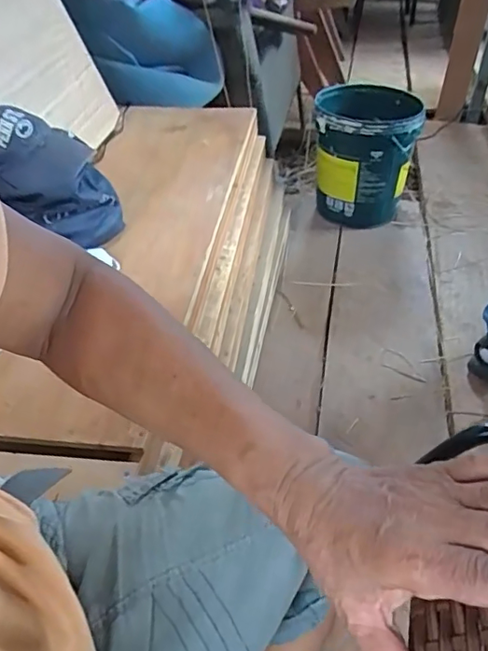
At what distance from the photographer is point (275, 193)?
4.635 feet

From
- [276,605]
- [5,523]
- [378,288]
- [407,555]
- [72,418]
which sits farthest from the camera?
[378,288]

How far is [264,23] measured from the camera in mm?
1695

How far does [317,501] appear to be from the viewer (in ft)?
0.902

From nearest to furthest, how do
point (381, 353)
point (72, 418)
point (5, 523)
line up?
point (5, 523) → point (72, 418) → point (381, 353)

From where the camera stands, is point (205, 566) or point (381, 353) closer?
point (205, 566)

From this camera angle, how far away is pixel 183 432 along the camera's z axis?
330 mm

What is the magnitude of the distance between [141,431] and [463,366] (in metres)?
0.803

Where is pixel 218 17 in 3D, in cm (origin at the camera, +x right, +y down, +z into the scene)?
(-5.9, -79.9, 147.9)

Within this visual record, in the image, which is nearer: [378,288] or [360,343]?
[360,343]

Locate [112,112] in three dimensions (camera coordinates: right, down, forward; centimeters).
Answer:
(-31.2, -50.9, 136.8)

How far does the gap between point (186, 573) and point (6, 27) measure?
3.749 feet

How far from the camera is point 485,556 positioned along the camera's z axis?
22.1 cm

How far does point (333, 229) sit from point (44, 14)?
0.895 meters

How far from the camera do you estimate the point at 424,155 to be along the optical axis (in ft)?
7.288

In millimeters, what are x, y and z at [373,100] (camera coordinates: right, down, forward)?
(388, -659, 1616)

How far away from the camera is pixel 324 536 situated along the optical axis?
264 mm

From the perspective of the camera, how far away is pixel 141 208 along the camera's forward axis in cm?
110.9

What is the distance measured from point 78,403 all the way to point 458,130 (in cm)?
203.0

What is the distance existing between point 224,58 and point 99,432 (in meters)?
1.205

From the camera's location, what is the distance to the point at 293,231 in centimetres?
165.2

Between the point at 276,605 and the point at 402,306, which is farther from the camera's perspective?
the point at 402,306

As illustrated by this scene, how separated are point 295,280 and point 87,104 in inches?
25.43
